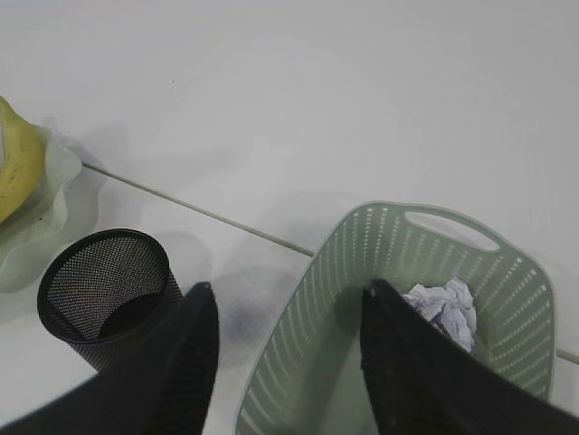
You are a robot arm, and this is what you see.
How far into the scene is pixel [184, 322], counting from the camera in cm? Approximately 9.3 centimetres.
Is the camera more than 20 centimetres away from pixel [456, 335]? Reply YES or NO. YES.
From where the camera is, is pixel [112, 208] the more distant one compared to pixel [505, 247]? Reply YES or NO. YES.
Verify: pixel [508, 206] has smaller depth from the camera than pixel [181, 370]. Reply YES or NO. NO.
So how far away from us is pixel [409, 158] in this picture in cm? Approximately 48.7 centimetres.
